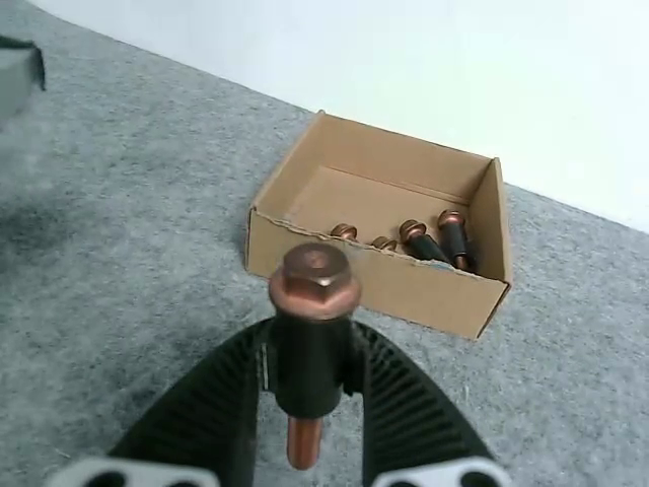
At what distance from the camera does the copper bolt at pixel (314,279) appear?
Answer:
9.6 centimeters
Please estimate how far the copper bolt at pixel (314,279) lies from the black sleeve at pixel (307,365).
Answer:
2.5 centimeters
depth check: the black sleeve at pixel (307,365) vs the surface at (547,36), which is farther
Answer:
the surface at (547,36)
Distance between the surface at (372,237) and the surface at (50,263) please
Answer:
20.7 centimeters
